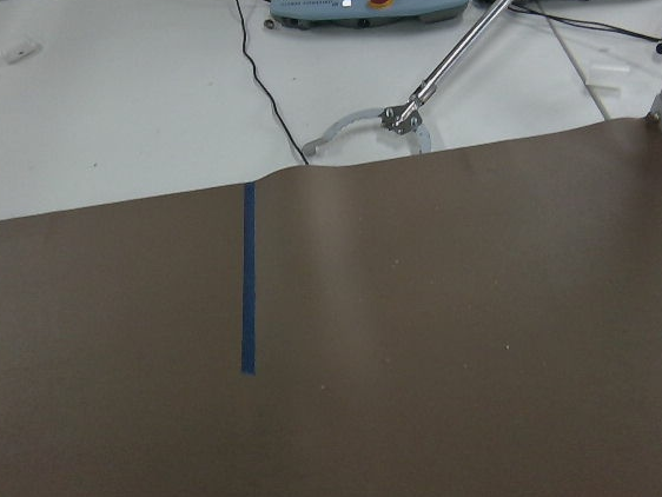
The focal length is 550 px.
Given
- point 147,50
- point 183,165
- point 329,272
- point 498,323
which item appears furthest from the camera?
point 147,50

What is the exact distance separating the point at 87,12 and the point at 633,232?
0.948 m

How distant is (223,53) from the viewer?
2.698 feet

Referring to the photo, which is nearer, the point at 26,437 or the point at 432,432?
the point at 432,432

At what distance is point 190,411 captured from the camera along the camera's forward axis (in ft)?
1.275

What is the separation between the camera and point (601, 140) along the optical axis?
47.2 cm

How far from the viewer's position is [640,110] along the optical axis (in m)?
0.634

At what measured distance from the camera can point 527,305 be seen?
0.395 meters

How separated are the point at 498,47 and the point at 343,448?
59.3 centimetres

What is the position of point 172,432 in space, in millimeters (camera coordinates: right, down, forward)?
(-109, 127, 382)

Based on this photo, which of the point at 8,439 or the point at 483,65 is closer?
the point at 8,439

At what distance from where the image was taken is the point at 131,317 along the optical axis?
1.452ft

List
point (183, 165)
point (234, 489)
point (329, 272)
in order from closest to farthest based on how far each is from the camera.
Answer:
point (234, 489)
point (329, 272)
point (183, 165)

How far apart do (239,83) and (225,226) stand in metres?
0.363

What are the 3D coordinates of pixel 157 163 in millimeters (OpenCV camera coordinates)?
(-220, -108, 697)

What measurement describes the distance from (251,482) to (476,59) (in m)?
0.599

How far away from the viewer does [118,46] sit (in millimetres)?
881

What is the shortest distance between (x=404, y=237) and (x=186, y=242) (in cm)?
18.9

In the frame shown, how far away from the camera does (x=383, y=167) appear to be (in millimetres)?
494

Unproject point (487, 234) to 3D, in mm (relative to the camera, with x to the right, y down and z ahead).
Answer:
(125, -11, 435)

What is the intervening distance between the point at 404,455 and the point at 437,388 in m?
0.050

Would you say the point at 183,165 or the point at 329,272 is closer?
the point at 329,272

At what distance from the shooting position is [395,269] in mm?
430
